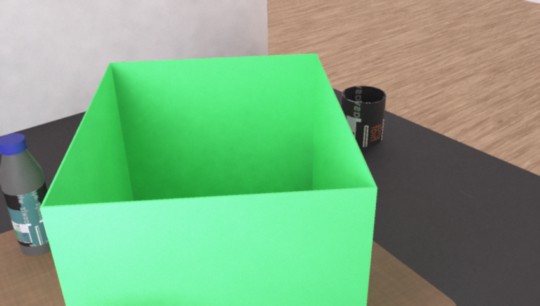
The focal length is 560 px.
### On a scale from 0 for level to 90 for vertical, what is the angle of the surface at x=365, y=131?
90°

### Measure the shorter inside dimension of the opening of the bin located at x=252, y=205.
9.8 inches

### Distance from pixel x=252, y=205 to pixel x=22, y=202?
14.4 inches

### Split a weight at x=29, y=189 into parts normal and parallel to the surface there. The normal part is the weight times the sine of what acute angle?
0°

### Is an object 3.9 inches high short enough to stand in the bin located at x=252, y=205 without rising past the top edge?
Yes

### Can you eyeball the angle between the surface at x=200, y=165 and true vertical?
0°

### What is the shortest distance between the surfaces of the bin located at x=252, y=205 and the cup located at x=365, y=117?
6.9 inches

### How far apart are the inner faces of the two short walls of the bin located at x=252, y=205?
11.9 inches

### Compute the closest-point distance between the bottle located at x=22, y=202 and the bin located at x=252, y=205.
3.5 inches

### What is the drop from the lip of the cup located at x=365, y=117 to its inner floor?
3.0 inches

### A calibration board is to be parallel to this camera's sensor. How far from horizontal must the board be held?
60°

